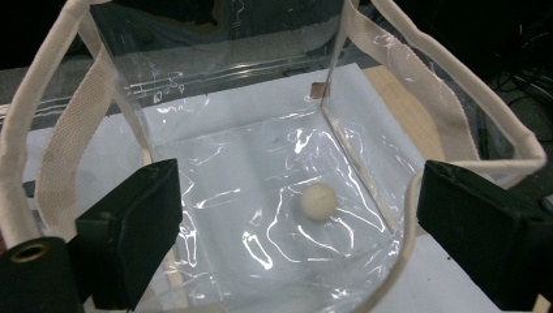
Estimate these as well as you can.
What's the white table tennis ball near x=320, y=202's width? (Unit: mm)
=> 42 millimeters
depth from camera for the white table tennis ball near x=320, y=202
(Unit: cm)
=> 32.5 centimeters
